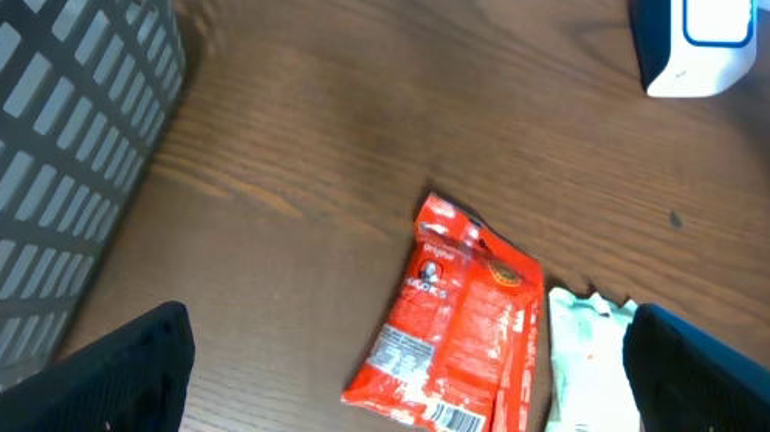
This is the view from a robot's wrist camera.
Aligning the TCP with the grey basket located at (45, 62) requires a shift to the left.
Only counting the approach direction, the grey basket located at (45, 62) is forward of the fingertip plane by 13 centimeters.
